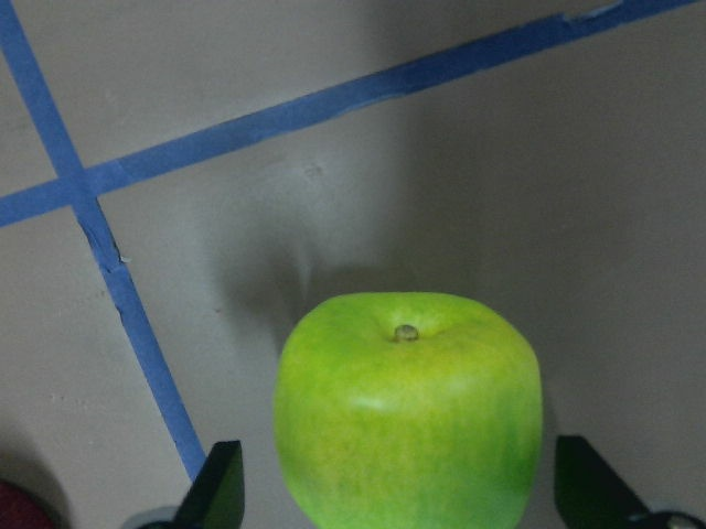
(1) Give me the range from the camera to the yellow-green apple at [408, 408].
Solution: 0.123 m from the camera.
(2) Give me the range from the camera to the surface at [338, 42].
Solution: 0.167 m from the camera.
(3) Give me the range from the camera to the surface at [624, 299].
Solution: 0.186 m from the camera.
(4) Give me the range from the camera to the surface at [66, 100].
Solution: 0.172 m from the camera.
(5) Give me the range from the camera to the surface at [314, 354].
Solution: 0.136 m from the camera.
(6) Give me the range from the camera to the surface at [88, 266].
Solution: 0.185 m from the camera.
